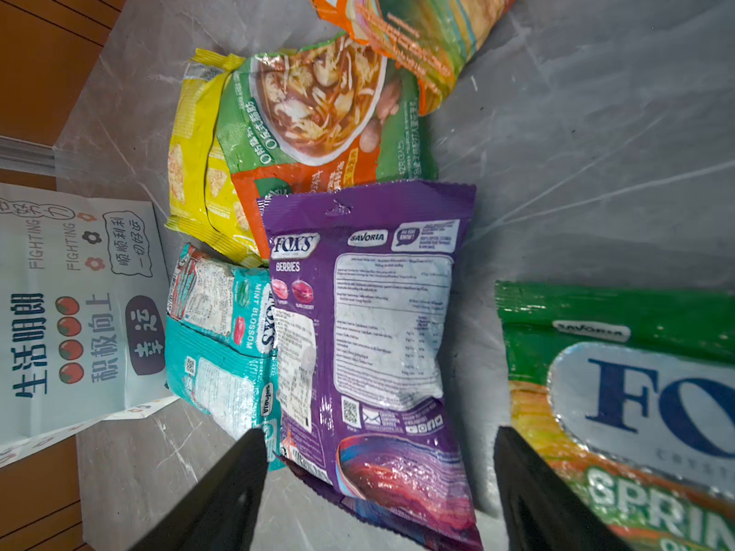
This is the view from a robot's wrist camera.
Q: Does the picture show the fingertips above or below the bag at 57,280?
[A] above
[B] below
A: [B]
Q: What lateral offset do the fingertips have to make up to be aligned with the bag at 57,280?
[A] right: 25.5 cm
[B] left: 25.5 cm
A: [B]
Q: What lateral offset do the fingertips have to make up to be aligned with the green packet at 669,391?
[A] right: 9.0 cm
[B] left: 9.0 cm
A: [A]
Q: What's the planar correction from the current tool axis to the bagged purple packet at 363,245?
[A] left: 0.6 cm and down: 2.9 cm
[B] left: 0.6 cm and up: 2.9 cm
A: [B]
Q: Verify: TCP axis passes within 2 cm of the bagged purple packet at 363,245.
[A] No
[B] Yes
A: [A]
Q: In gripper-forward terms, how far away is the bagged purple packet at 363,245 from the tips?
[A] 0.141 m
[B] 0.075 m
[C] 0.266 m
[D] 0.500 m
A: [B]
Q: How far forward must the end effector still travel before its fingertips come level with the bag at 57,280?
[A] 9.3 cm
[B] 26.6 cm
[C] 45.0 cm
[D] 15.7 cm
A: [D]
